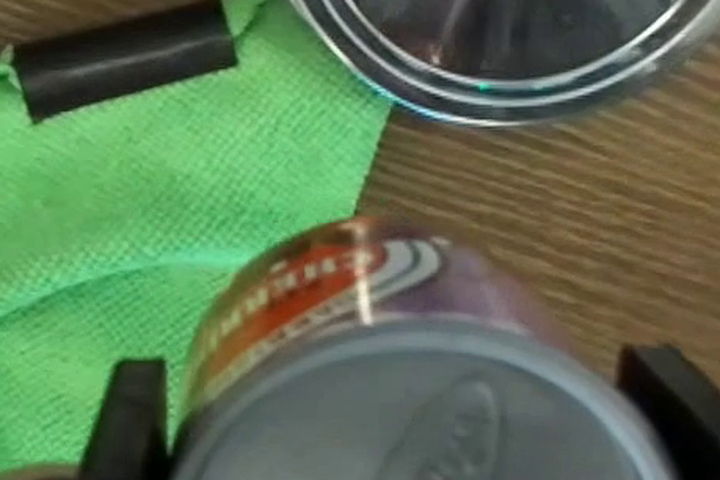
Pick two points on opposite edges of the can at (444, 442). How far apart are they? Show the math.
Real span ≈ 5.6 cm
Endpoints: (178, 440), (658, 445)
Span in pixels = sqrt((658 - 178)^2 + (445 - 440)^2) = 480 px
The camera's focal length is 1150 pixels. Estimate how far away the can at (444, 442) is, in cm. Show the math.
Distance from the camera = focal length * real span / span in pixels = 1150 * 5.6 / 480 = 13.4 cm
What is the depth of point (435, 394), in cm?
13.8
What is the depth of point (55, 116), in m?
0.269
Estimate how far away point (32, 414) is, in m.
0.288
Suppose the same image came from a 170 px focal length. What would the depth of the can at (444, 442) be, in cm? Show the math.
Distance from the camera = focal length * real span / span in pixels = 170 * 5.6 / 480 = 2.0 cm
